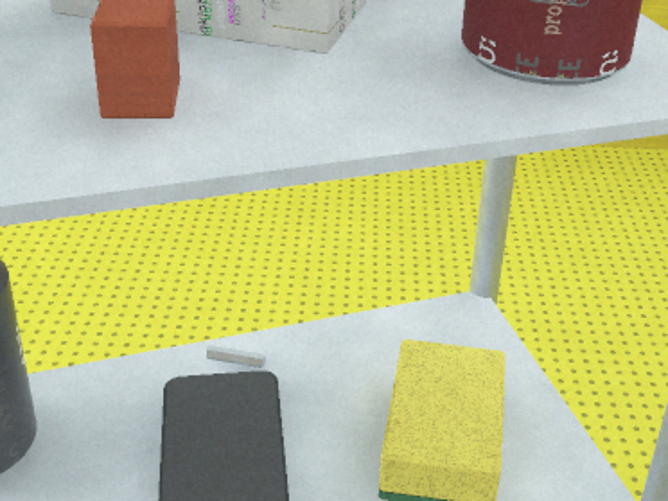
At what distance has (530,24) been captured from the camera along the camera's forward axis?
0.374 meters

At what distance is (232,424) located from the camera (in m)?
0.577

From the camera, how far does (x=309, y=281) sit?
1.145 m

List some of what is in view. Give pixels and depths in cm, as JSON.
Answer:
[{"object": "block", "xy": [135, 54], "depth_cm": 34.0}]

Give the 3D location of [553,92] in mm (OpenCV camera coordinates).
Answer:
(89, -64, 384)

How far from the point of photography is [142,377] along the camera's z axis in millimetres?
621

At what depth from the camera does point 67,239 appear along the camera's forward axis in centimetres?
120.5

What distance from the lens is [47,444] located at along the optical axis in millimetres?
575

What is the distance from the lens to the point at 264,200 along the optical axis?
50.72 inches

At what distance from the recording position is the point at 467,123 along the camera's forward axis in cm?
36.0
